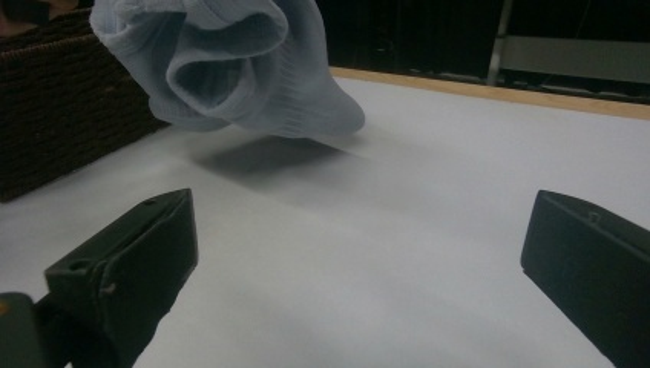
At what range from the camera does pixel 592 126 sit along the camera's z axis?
0.340 metres

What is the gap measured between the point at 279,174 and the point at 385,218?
115mm

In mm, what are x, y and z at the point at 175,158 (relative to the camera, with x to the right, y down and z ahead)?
(-161, -27, 359)

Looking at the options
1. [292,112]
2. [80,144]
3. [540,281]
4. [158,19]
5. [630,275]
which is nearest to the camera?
[630,275]

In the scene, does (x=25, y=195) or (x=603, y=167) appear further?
(x=25, y=195)

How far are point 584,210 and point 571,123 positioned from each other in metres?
0.347

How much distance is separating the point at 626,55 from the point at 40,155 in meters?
1.822

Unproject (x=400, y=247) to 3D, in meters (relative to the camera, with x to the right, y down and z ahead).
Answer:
(0.053, 0.045, 0.232)

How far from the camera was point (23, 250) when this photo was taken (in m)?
0.262

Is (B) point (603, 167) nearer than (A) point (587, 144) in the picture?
Yes

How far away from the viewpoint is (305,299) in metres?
0.205

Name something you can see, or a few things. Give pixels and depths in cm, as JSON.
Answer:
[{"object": "bunched garment", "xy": [232, 69], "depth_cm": 21.5}]

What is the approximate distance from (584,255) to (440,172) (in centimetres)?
23.2

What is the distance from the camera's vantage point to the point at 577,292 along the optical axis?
2.92 inches

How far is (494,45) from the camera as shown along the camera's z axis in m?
1.568

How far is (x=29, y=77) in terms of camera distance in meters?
0.302

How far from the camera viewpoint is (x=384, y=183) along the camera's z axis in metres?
0.293

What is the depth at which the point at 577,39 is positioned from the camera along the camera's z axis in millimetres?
1364
